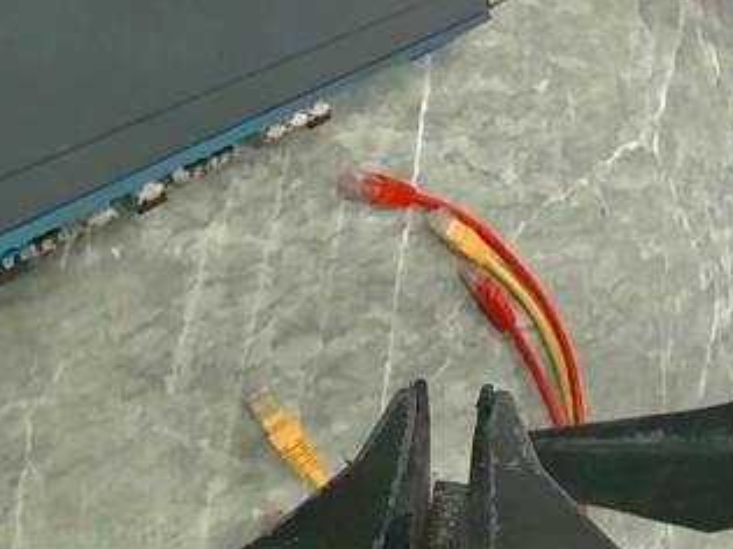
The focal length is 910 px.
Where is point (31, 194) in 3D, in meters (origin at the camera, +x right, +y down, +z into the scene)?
(-0.108, -0.026, 0.317)

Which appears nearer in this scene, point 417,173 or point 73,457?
point 73,457

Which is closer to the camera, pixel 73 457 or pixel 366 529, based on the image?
pixel 366 529

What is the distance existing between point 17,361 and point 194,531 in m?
0.09

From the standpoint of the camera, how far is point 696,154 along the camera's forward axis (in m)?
0.68

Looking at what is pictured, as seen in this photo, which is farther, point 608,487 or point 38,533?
point 38,533

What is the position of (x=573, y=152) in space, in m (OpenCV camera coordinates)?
(0.134, -0.079, 0.579)

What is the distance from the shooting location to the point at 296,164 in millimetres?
440

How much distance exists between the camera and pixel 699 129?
0.69 meters

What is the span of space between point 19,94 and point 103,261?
76mm

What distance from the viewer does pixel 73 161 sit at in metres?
0.33

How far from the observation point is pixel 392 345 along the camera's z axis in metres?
0.45

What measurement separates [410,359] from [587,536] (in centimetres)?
37.4

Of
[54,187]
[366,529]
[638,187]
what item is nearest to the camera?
[366,529]

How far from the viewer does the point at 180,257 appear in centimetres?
39.3

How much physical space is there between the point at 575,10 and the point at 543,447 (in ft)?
1.67

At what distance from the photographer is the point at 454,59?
0.53 metres

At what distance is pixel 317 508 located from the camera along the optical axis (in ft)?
0.31

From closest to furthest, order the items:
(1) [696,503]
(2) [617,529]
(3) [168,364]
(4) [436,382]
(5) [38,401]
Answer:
(1) [696,503]
(5) [38,401]
(3) [168,364]
(4) [436,382]
(2) [617,529]

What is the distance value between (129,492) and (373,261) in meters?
0.16

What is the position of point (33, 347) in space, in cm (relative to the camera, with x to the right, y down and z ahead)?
(-11.9, 2.7, 35.0)

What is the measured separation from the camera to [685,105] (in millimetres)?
681

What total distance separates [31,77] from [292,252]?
0.461ft
